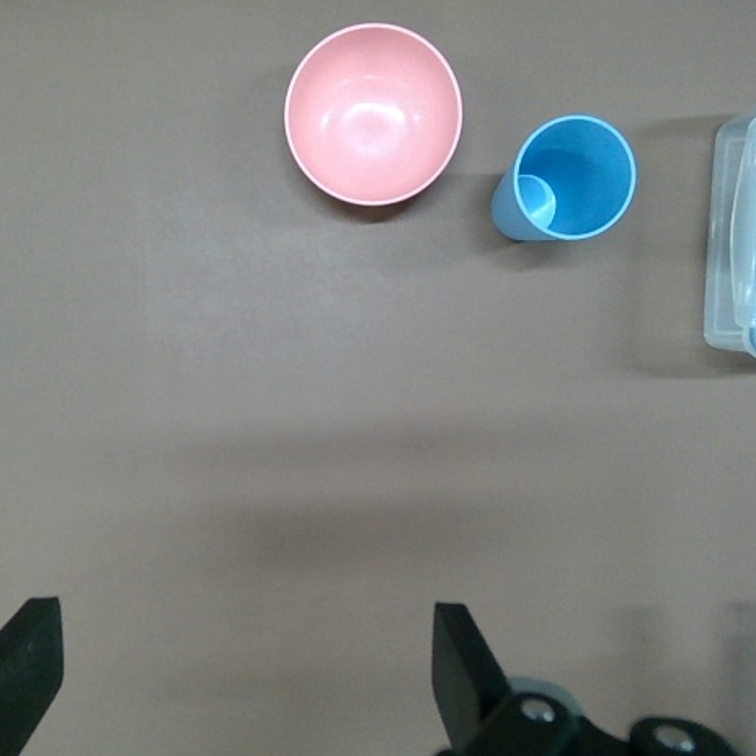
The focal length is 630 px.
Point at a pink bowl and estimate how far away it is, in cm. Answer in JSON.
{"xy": [373, 113], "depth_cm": 51.9}
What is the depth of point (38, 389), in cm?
55.9
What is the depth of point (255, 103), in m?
0.53
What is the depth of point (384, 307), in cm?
54.5
